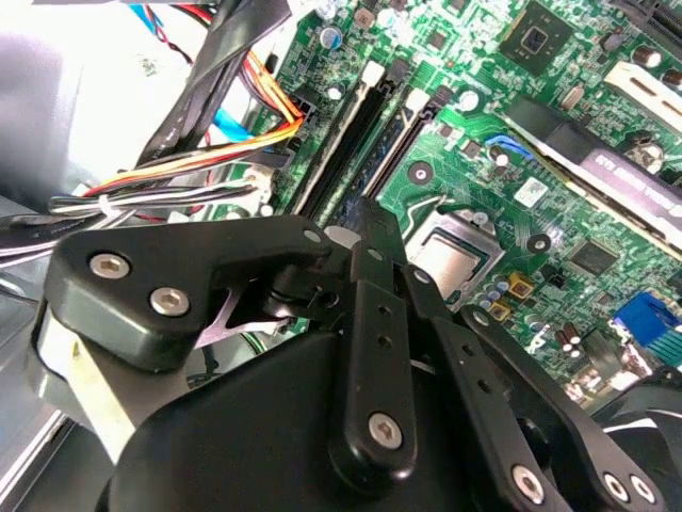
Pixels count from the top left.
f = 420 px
Input: Please tell me the depth of pixel (442,469) as seen from the camera.
Output: 7.2 cm
Input: What is the distance between the camera and pixel (545,182)?
Output: 20.3 cm
Input: Is pixel (25,168) located more distant from the camera compared to pixel (455,57)? Answer yes or no.
Output: Yes
Input: So how far is pixel (25,168) from pixel (545,182)?
Output: 27.9 cm
Input: Estimate, in the real 3D scene, the distance from pixel (610,131) to pixel (442,469).
Output: 18.2 cm
Input: How far away does pixel (610,131) sit from the point where this was shot?
Output: 18.9 cm
Input: Tell me the distance from the camera to pixel (114,357).
Output: 7.2 cm
